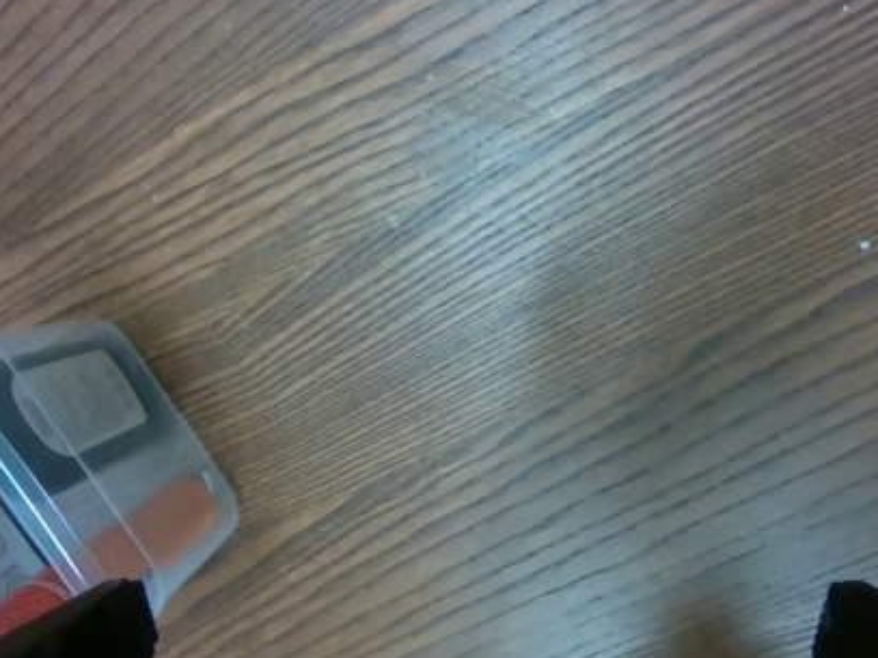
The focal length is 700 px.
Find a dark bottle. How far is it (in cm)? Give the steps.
Pixel: (72, 400)
Endpoints: (39, 350), (114, 462)
Size in pixels = sqrt((114 - 39)^2 + (462 - 350)^2) = 135 px
Real size ≈ 4.8 cm
Distance from the camera = focal length * real size / size in pixels = 700 * 4.8 / 135 = 24.9 cm
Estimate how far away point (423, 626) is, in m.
0.310
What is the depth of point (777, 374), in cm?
25.8
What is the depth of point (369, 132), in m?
0.265
